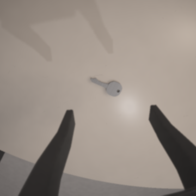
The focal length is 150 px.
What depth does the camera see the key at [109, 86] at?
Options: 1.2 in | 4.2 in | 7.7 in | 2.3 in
7.7 in
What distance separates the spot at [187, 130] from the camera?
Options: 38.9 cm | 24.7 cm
24.7 cm
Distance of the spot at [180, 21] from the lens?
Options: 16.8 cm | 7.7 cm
16.8 cm
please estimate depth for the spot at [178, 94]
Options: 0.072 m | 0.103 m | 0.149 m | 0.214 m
0.214 m
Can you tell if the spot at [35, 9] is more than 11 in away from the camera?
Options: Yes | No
No
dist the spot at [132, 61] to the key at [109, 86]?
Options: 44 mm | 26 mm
44 mm
